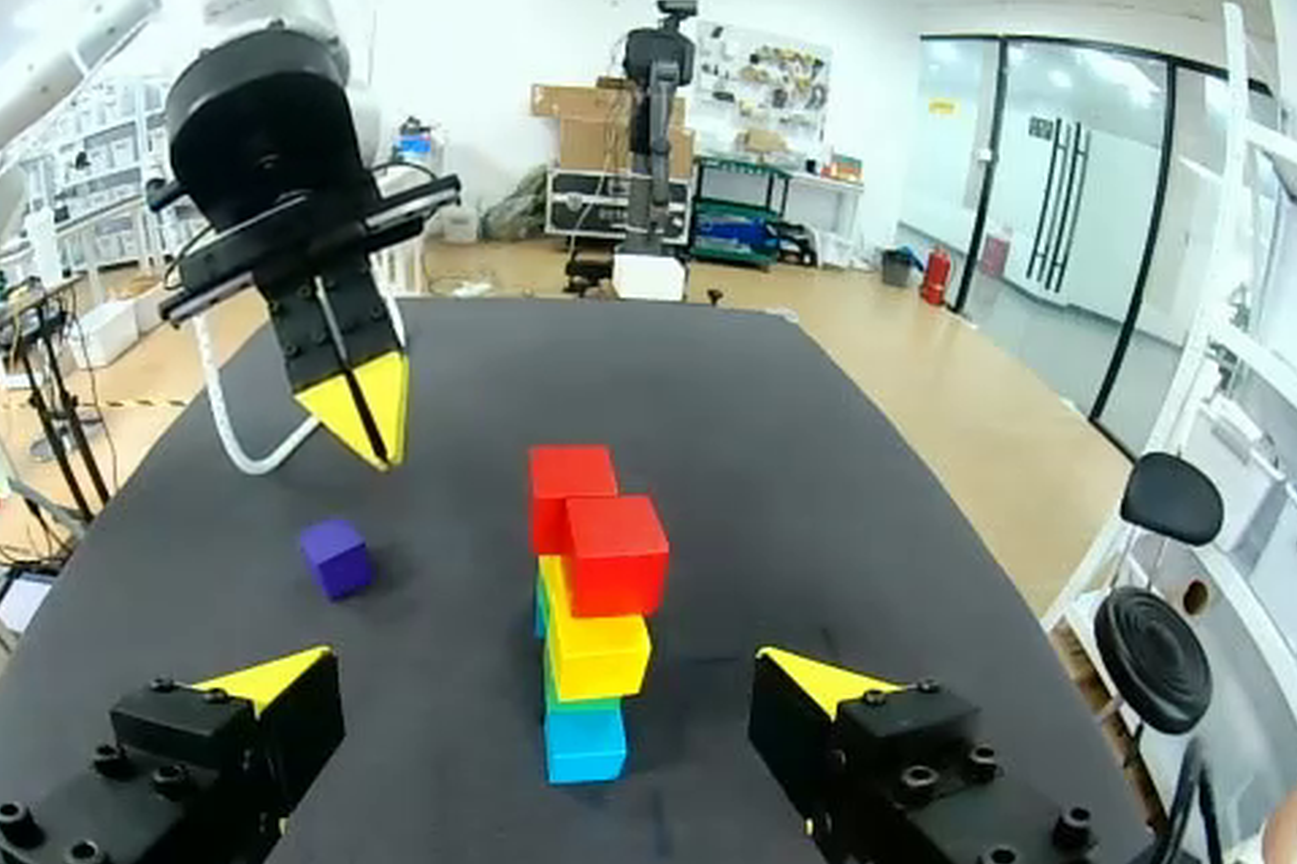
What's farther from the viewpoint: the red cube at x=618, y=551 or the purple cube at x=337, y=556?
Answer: the purple cube
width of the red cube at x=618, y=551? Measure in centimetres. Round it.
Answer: Probably around 3 cm.
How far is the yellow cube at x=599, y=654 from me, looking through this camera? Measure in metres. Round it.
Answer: That's 0.18 m.
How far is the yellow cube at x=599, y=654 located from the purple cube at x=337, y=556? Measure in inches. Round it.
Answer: The distance is about 7 in.
